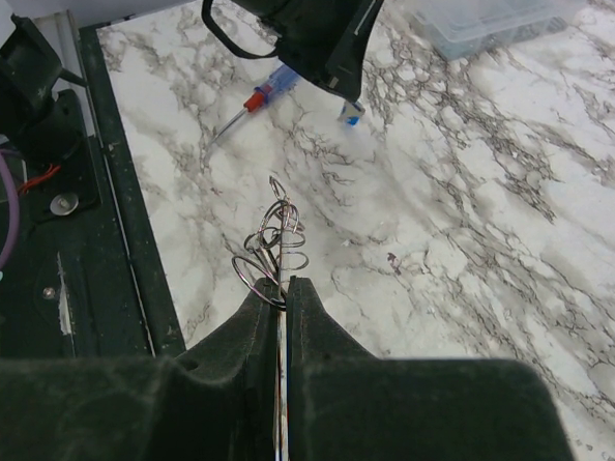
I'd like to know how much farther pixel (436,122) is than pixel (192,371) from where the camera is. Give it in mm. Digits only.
416
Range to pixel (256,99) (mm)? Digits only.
489
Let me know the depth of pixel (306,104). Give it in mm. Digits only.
505
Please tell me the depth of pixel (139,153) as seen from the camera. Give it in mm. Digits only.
474
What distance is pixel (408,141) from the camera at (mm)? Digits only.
469
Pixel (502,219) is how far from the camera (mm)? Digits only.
413
